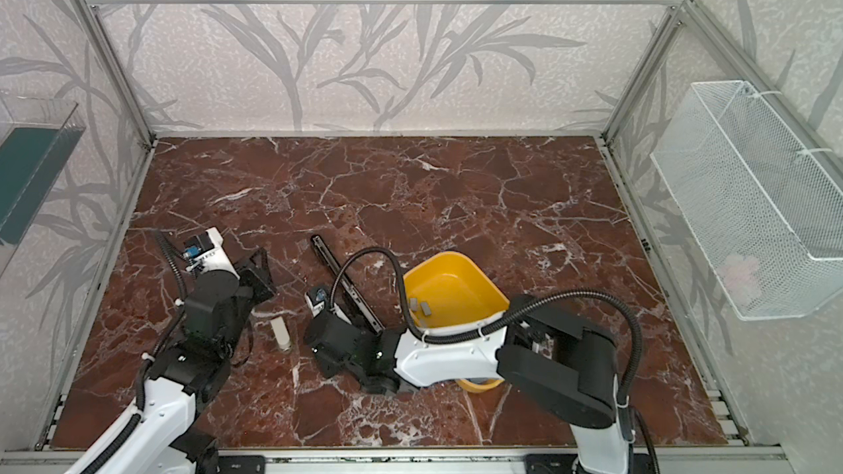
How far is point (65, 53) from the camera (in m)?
0.946
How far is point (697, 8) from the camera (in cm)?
95.0
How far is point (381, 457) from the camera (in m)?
0.791
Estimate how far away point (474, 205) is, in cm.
110.7
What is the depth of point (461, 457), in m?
0.792
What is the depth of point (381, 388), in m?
0.659
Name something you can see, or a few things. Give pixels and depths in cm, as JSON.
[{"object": "white wire basket", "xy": [768, 249], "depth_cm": 78.2}]
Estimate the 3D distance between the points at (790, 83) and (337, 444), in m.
0.929
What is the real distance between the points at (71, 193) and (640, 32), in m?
1.246
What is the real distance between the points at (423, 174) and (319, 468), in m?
0.645
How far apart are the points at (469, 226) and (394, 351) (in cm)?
47.8
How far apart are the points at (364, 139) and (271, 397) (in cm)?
64.3
